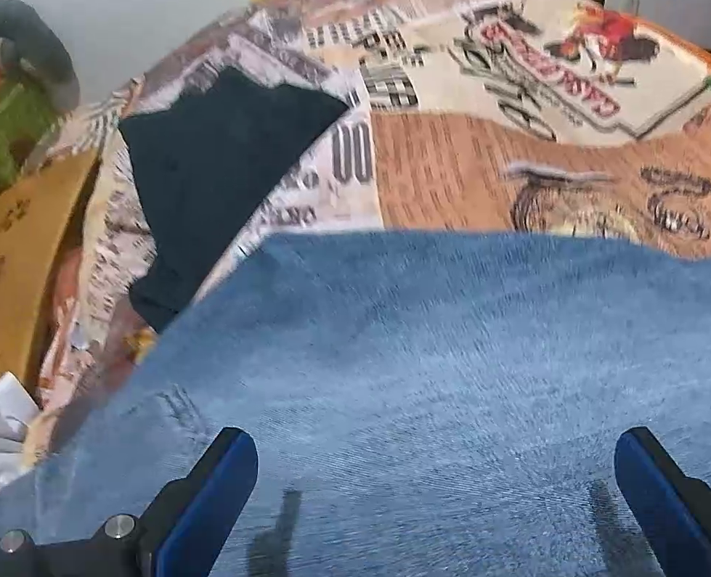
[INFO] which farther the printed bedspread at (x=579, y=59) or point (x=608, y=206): printed bedspread at (x=579, y=59)
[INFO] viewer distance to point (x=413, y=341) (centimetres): 20.2
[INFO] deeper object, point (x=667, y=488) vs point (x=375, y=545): point (x=375, y=545)
